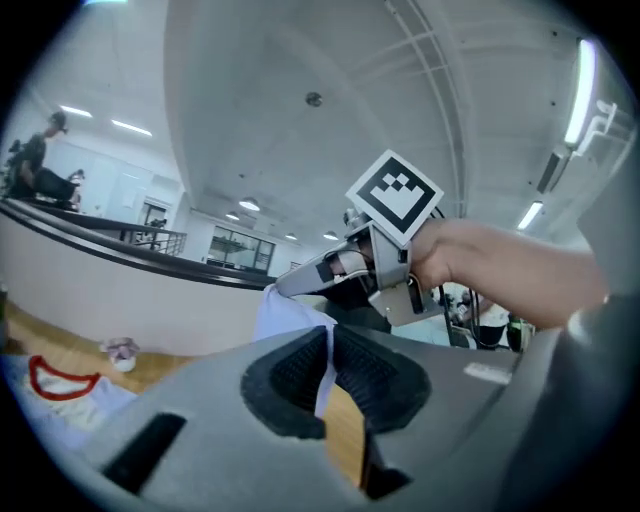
**Question:** between the spot at pixel <257, 188> and the spot at pixel <282, 143> which is further from camera
**Answer:** spot at pixel <257, 188>

**Question:** depth from camera for the spot at pixel <298, 253>
I need it in m. Number only.
**Answer:** 7.19

**Question:** From this vantage point, how far off is the spot at pixel <237, 290> (m)? Number only.
**Answer:** 0.40

**Question:** Quick one: the spot at pixel <275, 180> nearer the lens than the spot at pixel <365, 239>? True or false?
**Answer:** False

**Question:** Report the point-to-point distance between the spot at pixel <298, 253> and the spot at pixel <365, 239>. I need it in m. Number only.
**Answer:** 7.18

**Question:** Calculate the distance from the spot at pixel <257, 188> to the spot at pixel <325, 273>. I need it in m. Number only.
**Answer:** 5.54

**Question:** Quick one: depth of the spot at pixel <325, 273> (m)? Number only.
**Answer:** 0.14

